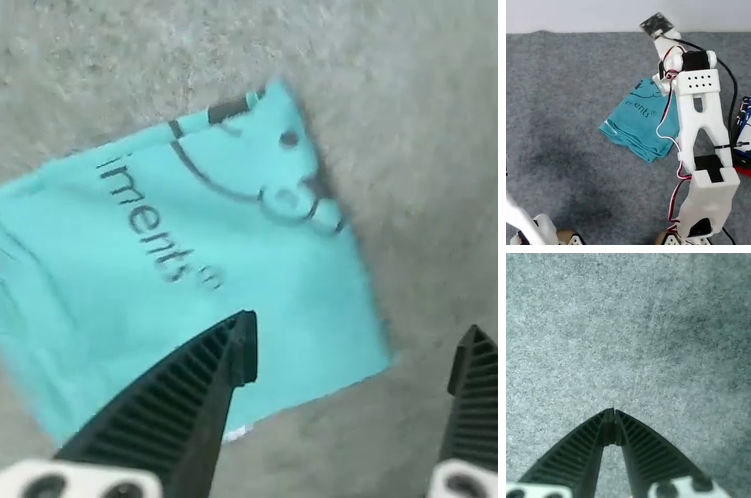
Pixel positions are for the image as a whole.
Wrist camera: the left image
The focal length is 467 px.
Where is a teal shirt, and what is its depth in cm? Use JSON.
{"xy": [186, 260], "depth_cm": 23.5}
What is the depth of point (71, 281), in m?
0.226
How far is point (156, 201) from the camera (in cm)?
23.2
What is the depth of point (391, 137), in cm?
25.3
